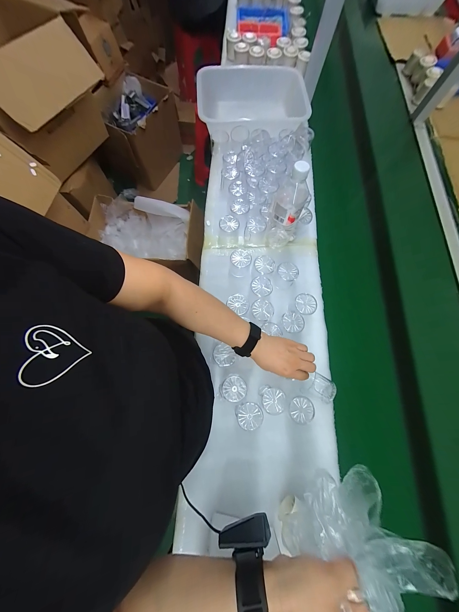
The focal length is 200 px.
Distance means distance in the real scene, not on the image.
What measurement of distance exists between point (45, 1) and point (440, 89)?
5.117ft

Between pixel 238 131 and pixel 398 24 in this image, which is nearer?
pixel 238 131

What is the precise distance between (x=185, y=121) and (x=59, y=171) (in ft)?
3.531

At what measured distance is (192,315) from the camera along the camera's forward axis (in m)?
0.342

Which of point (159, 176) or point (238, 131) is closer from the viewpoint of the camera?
point (238, 131)

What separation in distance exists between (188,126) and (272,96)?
120.9 cm

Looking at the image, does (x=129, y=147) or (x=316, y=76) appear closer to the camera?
(x=316, y=76)

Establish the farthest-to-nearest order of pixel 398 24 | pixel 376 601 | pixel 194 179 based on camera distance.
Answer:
pixel 194 179
pixel 398 24
pixel 376 601

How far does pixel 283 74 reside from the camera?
70.0cm

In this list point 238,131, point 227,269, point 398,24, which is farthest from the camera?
point 398,24

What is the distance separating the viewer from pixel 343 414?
0.660 meters

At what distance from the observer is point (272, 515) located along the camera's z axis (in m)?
0.413

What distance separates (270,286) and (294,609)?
482 mm

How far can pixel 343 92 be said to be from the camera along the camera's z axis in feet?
2.477

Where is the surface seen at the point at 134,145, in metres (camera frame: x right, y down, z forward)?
(-0.591, -0.998, 1.272)

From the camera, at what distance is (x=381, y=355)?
68.7cm

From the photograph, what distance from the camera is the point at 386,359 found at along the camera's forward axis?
0.679 m

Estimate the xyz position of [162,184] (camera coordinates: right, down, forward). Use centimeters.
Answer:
(-54.3, -98.8, 166.7)

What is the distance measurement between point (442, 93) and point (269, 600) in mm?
1370

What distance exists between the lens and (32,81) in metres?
0.729

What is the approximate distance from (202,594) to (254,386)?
0.296m

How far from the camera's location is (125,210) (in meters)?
1.099

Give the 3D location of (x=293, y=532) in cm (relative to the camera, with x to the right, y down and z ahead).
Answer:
(9.2, 32.5, 29.3)
